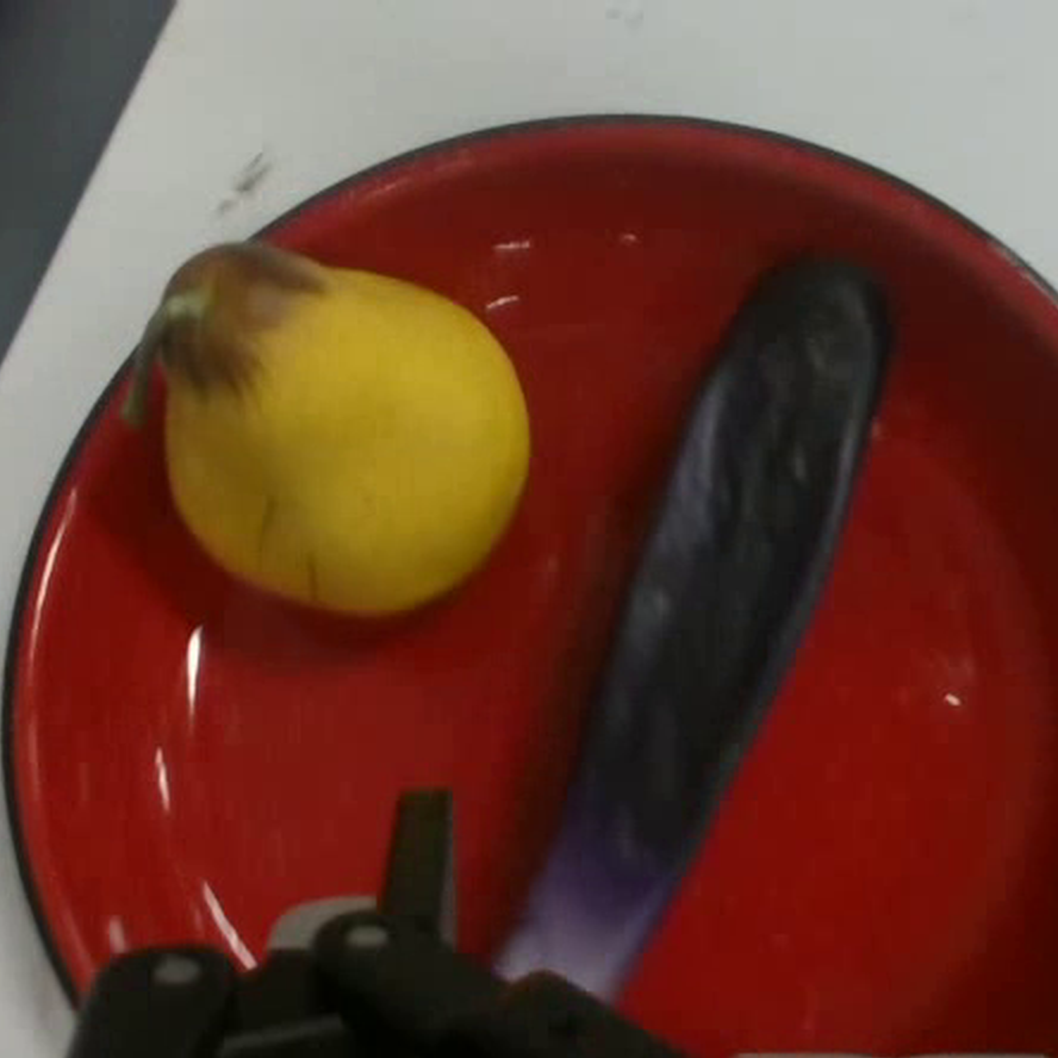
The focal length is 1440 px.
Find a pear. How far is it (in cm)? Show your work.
Position in the image: (339, 442)
Edge pixels: (132, 386), (522, 487)
Span in the image = sqrt((522 - 132)^2 + (487 - 386)^2) = 403 px
True span: about 8.4 cm
Distance = focal length * true span / span in the image = 1440 * 8.4 / 403 = 30.0 cm
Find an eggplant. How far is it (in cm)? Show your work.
Position in the image: (723, 620)
Edge pixels: (628, 601), (793, 657)
Span in the image = sqrt((793 - 628)^2 + (657 - 601)^2) = 174 px
True span: about 3.6 cm
Distance = focal length * true span / span in the image = 1440 * 3.6 / 174 = 29.8 cm
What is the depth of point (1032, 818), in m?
0.30
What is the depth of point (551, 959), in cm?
28.8
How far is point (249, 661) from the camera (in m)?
0.33
